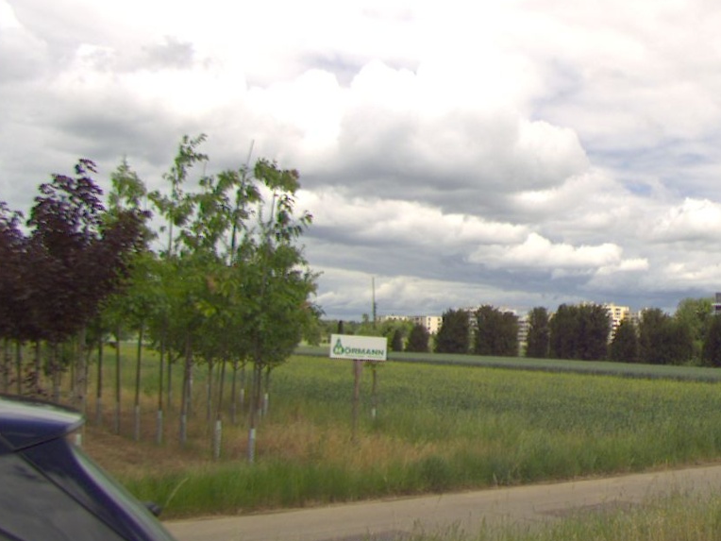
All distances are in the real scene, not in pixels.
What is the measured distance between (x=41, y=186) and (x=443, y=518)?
33.1 ft

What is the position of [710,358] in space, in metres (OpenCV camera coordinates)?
(27.09, 6.47, 69.38)

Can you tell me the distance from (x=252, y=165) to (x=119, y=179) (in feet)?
23.8

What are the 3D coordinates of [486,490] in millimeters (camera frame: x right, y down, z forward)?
(1858, 3164, 13747)

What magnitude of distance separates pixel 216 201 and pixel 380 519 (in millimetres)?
9901

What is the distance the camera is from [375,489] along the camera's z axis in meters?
13.4

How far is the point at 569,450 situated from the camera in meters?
15.4

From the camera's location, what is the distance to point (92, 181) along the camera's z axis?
16.3 m

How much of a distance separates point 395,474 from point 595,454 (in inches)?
161

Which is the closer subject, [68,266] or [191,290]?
[68,266]

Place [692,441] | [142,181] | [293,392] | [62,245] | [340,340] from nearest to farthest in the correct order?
[62,245] → [692,441] → [340,340] → [142,181] → [293,392]

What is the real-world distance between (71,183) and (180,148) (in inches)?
210

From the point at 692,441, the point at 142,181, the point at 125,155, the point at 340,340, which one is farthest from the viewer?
the point at 125,155

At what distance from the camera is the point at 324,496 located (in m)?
13.0

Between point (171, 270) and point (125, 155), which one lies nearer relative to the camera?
point (171, 270)

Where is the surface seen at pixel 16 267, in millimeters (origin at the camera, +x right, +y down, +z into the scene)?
(-5225, 11, 16061)

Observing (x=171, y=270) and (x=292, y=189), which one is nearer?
(x=292, y=189)

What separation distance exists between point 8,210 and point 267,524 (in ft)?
39.5

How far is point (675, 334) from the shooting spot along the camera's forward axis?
7394 centimetres

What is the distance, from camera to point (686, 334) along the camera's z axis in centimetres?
7352

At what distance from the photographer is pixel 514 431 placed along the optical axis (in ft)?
56.2

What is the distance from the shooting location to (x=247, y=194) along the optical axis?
1767cm

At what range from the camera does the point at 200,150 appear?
21311 millimetres
